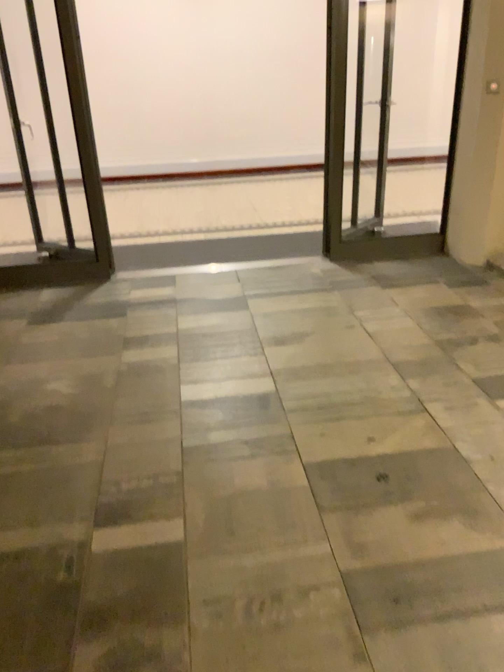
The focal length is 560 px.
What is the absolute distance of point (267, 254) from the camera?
4496 millimetres

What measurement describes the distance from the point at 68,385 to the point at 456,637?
2000 mm

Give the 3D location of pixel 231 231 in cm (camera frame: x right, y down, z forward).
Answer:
(-18, -86, 497)

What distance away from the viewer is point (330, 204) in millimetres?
4379

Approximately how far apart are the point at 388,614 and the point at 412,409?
1058mm

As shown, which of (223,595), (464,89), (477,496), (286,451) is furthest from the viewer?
(464,89)

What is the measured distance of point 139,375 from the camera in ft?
9.31

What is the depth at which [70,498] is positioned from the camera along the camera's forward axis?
2.02 meters

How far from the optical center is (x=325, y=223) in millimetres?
4383

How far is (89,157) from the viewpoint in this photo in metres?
3.88

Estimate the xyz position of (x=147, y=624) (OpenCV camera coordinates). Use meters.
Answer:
(-0.29, 0.82, 1.55)

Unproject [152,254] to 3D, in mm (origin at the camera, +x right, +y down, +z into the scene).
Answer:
(-796, -598, 4539)

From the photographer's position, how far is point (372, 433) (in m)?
2.33

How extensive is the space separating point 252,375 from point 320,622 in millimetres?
1396

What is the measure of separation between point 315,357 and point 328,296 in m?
0.85

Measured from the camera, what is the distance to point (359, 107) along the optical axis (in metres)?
4.62

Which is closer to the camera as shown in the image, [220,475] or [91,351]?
[220,475]

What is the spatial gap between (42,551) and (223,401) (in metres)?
1.02

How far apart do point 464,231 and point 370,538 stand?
2.78 meters

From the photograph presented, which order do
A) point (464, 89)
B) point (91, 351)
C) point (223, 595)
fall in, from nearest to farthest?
point (223, 595) → point (91, 351) → point (464, 89)

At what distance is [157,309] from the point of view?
11.8ft

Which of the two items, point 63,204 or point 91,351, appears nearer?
point 91,351

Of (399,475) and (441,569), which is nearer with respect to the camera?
(441,569)
